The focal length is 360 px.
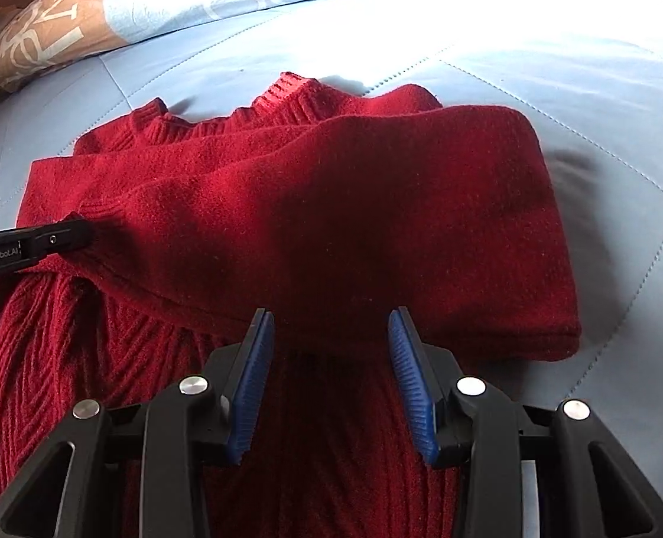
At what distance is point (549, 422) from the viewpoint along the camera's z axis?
0.245 ft

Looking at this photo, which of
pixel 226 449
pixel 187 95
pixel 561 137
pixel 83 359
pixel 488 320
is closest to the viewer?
pixel 226 449

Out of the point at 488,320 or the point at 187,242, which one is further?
the point at 187,242

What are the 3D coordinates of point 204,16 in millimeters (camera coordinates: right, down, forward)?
(-195, -377, 432)

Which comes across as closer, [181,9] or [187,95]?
[187,95]

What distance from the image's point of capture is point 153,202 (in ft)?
0.620

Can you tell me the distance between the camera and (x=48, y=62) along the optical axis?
513mm

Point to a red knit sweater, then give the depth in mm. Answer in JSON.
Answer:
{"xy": [386, 217], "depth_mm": 159}

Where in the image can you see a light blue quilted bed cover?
[652,146]

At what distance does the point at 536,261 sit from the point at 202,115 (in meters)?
0.292

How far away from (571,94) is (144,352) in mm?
365

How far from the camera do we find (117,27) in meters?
0.439

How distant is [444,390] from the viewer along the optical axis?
0.275 feet

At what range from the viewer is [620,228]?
17.2 centimetres

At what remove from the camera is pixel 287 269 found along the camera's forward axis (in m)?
0.165

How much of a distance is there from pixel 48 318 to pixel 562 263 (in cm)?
32.1

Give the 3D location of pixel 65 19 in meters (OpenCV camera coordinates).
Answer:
(-0.507, -0.450, 0.424)

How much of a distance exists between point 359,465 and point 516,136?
167 mm

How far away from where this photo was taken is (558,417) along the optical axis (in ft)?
0.228
